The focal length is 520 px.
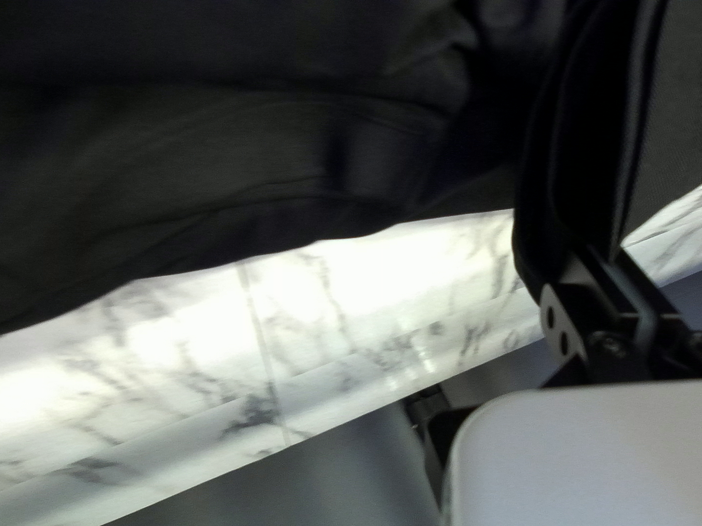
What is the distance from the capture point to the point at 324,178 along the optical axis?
19.9 cm

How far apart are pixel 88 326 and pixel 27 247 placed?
9.3 cm

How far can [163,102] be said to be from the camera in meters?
0.14

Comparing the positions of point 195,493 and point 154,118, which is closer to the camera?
point 154,118

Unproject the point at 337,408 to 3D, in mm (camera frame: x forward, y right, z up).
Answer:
(476, -12, -134)

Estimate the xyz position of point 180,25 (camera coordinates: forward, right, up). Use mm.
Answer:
(117, -38, 53)

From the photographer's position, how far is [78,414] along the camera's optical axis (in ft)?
0.98

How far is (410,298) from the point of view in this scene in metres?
0.36

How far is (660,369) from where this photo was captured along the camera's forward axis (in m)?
0.11

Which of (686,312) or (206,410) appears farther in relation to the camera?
(686,312)

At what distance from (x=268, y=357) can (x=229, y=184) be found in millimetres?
180

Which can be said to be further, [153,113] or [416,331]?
[416,331]

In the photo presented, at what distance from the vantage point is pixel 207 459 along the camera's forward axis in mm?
441

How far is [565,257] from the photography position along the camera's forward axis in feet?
0.48

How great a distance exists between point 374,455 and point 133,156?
445 mm

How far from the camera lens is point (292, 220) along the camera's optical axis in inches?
8.30

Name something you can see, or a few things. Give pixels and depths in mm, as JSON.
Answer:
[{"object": "black cloth", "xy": [221, 184], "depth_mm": 182}]

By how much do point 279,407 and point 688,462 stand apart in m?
0.38
